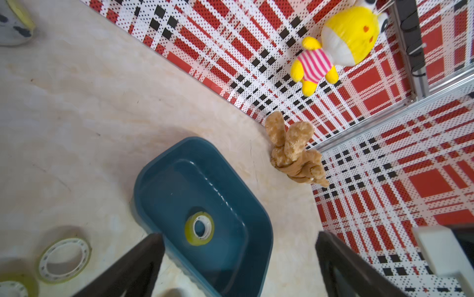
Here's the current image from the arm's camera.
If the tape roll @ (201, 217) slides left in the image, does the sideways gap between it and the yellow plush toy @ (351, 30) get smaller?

No.

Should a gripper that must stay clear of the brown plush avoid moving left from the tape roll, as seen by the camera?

No.

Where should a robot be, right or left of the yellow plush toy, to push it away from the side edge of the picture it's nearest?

Right.

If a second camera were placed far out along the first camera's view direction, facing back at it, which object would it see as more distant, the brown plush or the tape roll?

The tape roll.

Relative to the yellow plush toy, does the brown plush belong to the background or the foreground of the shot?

The background.

